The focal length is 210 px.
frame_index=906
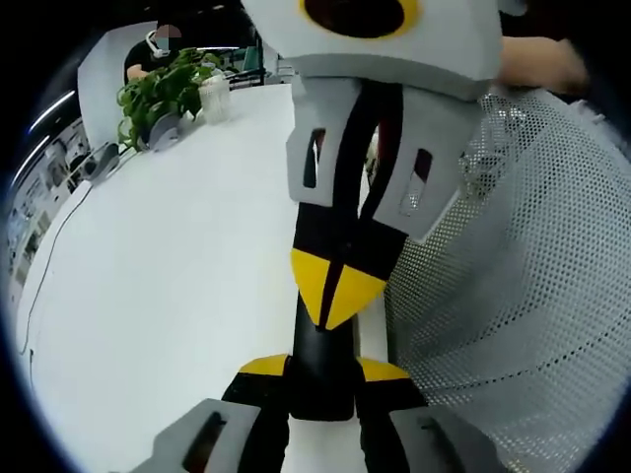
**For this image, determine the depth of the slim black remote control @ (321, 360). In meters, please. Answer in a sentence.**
That's 0.110 meters.

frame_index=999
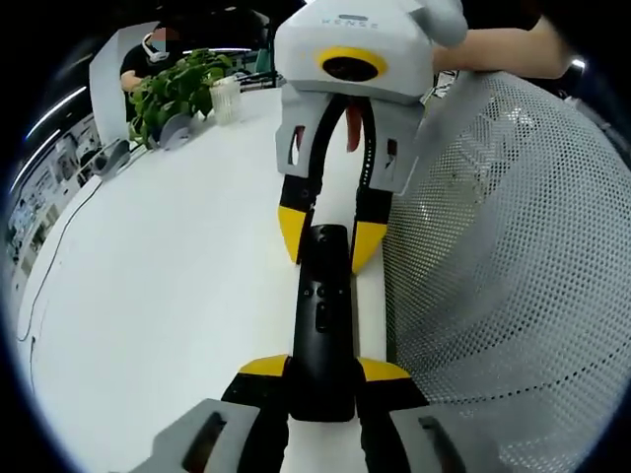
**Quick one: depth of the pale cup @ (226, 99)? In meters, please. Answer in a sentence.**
It's 0.376 meters away.

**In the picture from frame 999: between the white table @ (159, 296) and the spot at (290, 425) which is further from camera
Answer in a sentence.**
The white table @ (159, 296), it's more distant.

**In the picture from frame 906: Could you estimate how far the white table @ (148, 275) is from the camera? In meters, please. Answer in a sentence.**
I'd say 0.150 meters.

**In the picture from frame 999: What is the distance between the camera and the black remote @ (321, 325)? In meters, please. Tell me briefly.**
Roughly 0.127 meters from the viewpoint.

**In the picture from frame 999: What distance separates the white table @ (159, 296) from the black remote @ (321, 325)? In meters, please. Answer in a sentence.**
It comes to 0.151 meters.

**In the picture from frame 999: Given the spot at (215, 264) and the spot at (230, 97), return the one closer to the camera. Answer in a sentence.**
The spot at (215, 264) is closer.

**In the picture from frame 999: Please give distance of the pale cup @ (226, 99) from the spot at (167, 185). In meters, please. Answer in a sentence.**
It comes to 0.312 meters.

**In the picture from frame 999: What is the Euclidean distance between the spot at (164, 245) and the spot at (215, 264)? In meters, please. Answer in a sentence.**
My estimate is 0.083 meters.

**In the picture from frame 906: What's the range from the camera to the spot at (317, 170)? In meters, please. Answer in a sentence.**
The spot at (317, 170) sits about 0.085 meters away.

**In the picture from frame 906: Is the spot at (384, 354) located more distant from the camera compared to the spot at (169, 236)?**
no

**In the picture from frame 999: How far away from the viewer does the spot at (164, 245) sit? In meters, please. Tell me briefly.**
Around 0.179 meters.

